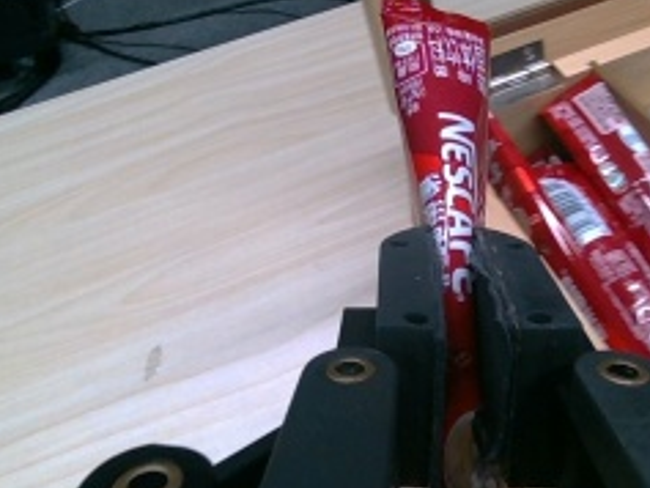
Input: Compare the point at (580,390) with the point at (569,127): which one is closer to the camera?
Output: The point at (580,390)
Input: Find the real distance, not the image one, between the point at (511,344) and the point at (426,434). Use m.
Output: 0.017 m
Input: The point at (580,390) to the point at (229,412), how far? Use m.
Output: 0.201 m
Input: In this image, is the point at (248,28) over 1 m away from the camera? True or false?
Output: True
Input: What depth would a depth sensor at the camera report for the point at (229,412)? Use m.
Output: 0.249 m
